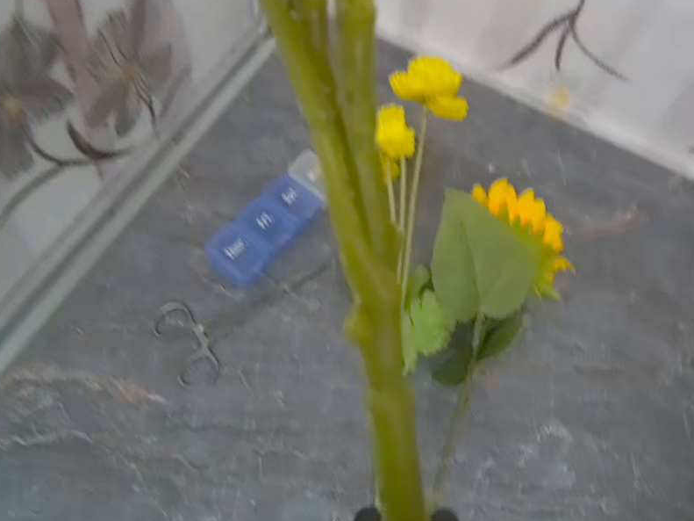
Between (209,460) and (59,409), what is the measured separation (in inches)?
3.76

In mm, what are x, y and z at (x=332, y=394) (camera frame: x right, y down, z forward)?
(-7, 81, 400)

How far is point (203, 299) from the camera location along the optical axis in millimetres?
423

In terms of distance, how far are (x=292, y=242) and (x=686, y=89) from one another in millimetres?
383

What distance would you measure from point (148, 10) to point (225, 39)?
5.06 inches

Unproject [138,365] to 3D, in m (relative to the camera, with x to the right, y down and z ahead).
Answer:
(-0.131, 0.061, 0.399)

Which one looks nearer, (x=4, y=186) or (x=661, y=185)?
(x=4, y=186)

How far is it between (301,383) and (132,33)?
0.291 m

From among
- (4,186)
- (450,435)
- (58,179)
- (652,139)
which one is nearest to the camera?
(450,435)

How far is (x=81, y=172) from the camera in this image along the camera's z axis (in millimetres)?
489

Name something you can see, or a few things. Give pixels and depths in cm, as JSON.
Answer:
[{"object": "sunflower", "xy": [521, 216], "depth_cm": 41.2}, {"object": "blue pill box", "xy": [263, 231], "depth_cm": 43.0}]

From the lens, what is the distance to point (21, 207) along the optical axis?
44.8cm

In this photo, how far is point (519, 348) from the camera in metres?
0.428

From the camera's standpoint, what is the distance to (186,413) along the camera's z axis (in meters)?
0.387

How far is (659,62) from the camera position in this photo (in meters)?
0.500

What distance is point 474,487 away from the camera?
0.381 m

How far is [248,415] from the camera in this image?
38.9cm

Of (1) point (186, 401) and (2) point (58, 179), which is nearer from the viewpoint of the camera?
(1) point (186, 401)
